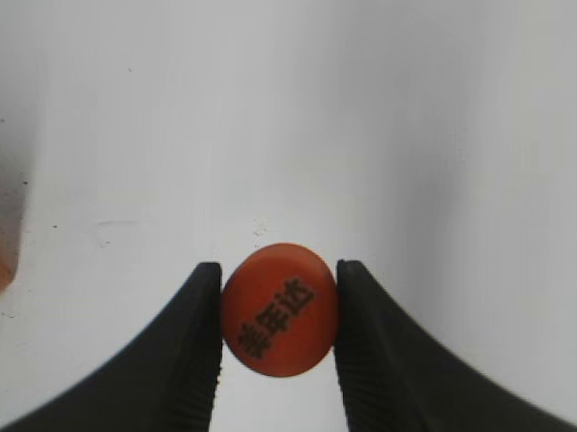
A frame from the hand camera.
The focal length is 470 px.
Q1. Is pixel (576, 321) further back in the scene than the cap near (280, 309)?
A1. Yes.

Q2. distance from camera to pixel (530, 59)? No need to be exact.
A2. 30 cm.

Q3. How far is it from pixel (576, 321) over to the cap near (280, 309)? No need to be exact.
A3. 27 cm.

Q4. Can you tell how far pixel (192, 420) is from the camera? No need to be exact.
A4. 8 cm.

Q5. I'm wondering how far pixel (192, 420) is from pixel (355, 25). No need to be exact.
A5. 28 cm.

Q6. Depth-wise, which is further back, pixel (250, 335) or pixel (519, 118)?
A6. Pixel (519, 118).

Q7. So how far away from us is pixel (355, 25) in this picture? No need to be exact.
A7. 30 cm.

